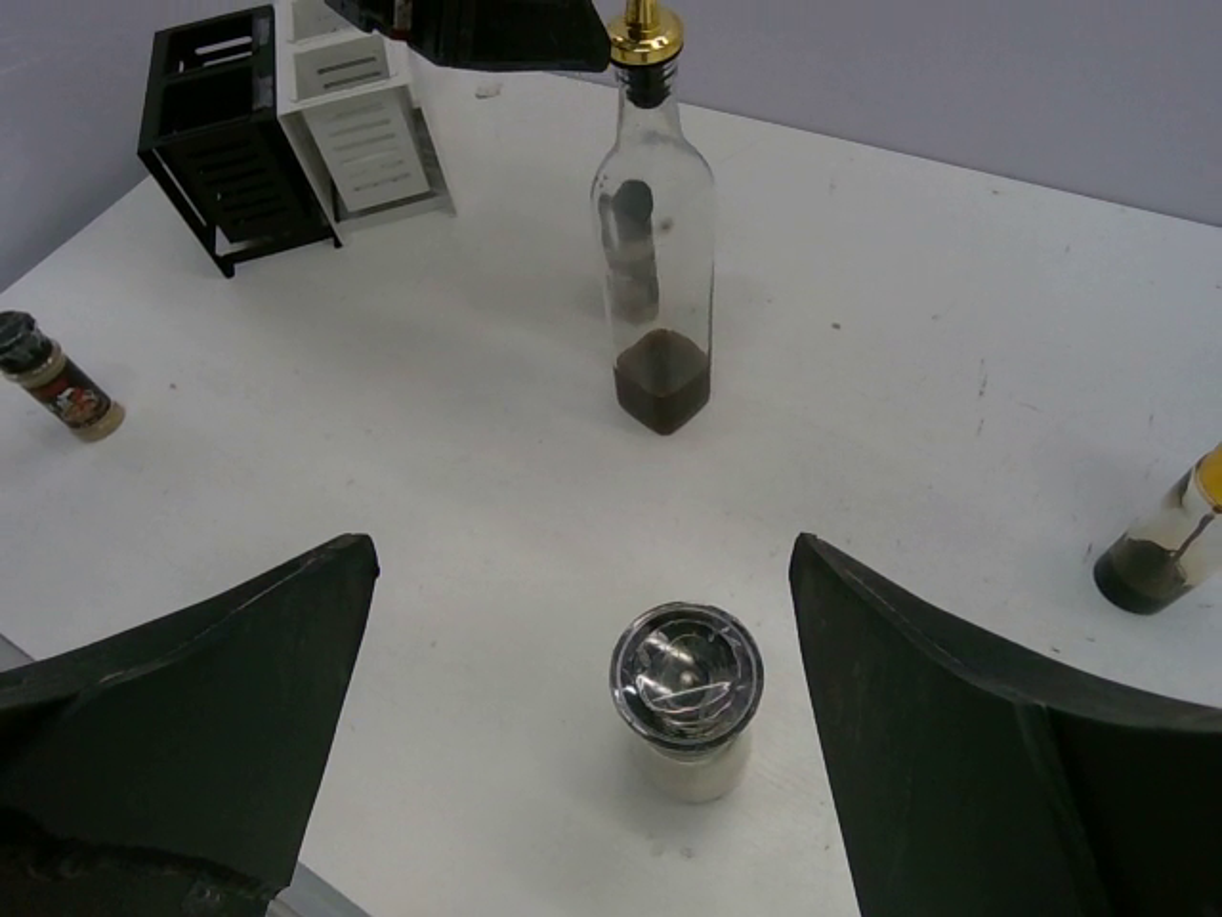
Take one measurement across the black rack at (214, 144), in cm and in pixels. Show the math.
Actual size ≈ 11.0 cm
Edges: (148, 167), (282, 129)
Apparent size = √((282 − 148)² + (167 − 129)²) = 139 px
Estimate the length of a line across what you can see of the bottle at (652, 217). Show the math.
Actual size ≈ 6.4 cm
Edges: (594, 217), (715, 217)
Apparent size = 715 − 594 = 121 px
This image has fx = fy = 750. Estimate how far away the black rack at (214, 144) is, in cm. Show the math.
Depth = focal length × actual size ÷ apparent size = 750 × 11.0 ÷ 139 = 59.4 cm
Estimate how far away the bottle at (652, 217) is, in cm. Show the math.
Depth = focal length × actual size ÷ apparent size = 750 × 6.4 ÷ 121 = 39.7 cm
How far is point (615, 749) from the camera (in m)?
0.418
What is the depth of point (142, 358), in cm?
62.8
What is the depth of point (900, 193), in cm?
63.4
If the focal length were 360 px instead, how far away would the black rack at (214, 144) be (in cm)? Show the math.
Depth = focal length × actual size ÷ apparent size = 360 × 11.0 ÷ 139 = 28.5 cm
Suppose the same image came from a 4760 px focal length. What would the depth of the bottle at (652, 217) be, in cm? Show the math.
Depth = focal length × actual size ÷ apparent size = 4760 × 6.4 ÷ 121 = 251.8 cm
